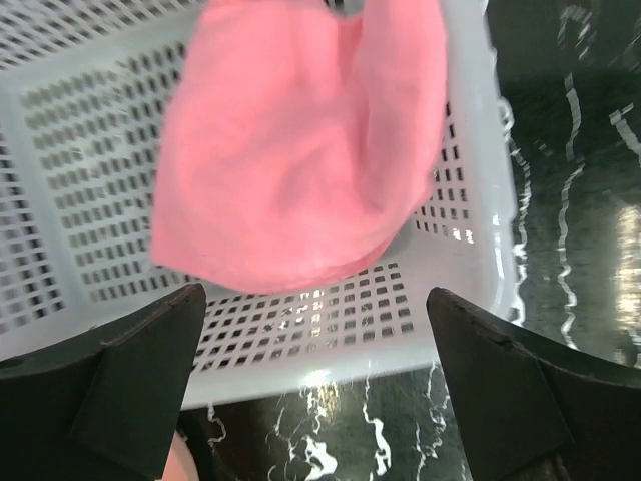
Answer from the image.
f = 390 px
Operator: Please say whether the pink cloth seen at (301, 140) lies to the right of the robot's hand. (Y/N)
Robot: N
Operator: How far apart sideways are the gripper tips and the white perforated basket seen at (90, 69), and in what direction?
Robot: 17.0 centimetres to the left
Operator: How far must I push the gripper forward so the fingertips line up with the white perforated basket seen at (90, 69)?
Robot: ~20.0 centimetres
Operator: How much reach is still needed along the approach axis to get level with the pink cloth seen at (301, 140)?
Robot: ~11.6 centimetres
